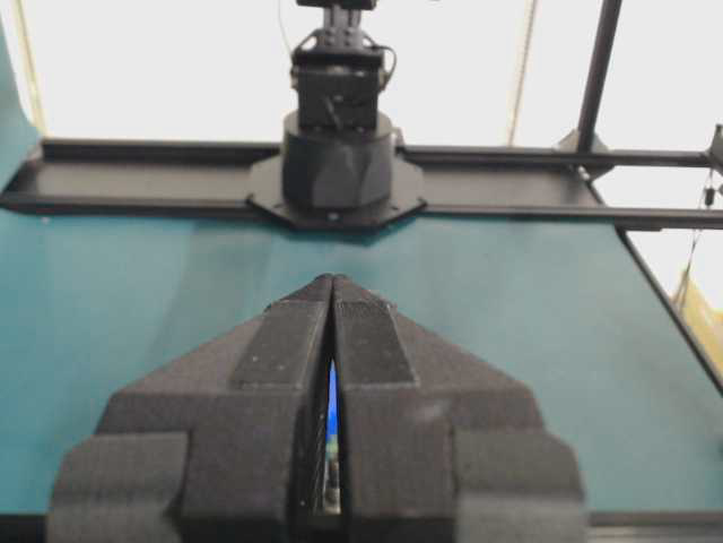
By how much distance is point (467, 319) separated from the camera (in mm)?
595

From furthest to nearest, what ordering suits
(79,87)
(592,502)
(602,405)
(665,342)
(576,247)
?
(79,87) > (576,247) > (665,342) > (602,405) > (592,502)

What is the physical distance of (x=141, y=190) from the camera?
0.803 m

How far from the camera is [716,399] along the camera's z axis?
20.24 inches

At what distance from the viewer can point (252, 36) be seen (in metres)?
1.533

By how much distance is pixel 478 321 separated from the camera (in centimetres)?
59.4

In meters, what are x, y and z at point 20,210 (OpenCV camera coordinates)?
(-0.345, -0.059, 0.754)

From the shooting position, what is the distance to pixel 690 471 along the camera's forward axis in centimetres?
45.5

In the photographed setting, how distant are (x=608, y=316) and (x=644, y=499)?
0.200m

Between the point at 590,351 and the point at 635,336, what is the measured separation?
0.155ft

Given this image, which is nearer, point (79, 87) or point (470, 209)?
point (470, 209)

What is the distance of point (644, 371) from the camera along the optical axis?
1.773ft

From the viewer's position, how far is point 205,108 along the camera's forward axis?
1598 millimetres

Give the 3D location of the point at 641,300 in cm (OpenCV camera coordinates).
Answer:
(25.5, 2.9, 62.6)

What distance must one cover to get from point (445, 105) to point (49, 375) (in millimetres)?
1316

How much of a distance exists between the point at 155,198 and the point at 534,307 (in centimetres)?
40.8

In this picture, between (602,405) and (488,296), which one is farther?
(488,296)

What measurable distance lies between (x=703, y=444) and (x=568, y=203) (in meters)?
0.368

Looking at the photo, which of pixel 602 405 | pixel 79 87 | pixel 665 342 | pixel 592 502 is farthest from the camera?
pixel 79 87

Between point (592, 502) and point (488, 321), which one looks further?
point (488, 321)

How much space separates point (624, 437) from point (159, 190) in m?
0.549

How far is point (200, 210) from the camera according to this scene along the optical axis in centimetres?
75.1

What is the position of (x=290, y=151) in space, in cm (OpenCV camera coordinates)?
(-5.7, -11.4, 70.8)
